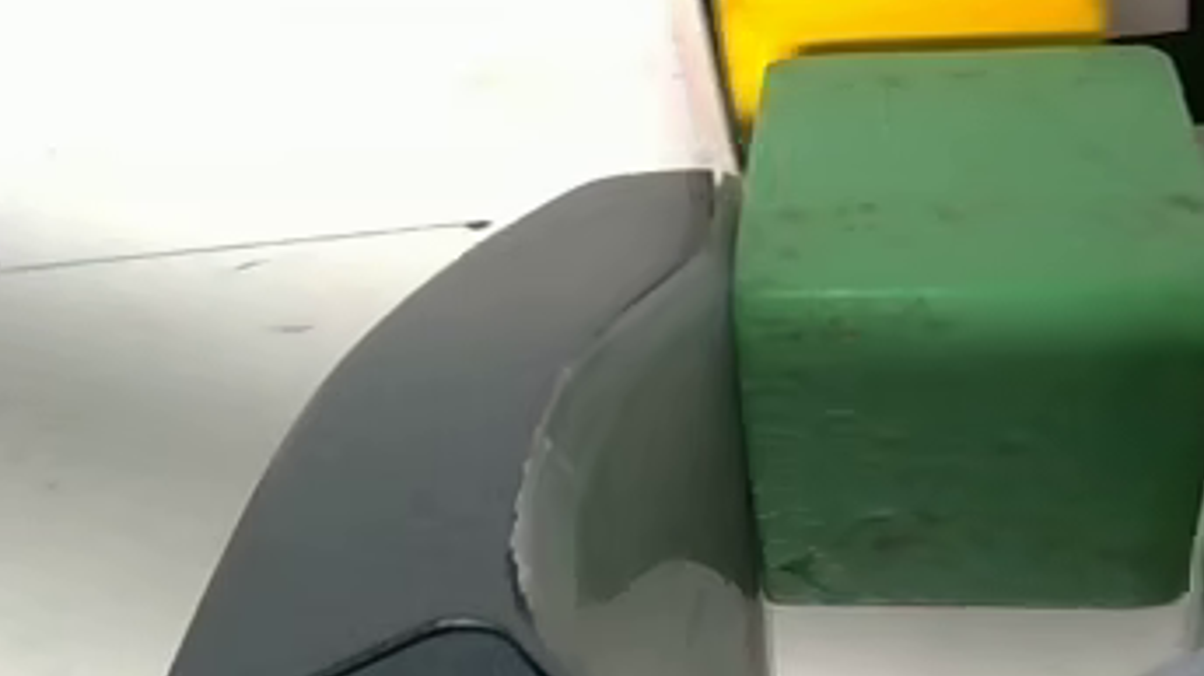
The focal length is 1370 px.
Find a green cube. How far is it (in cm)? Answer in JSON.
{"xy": [988, 274], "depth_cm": 10.8}
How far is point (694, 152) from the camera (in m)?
0.25
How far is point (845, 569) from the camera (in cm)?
12.2
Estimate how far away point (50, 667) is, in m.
0.37
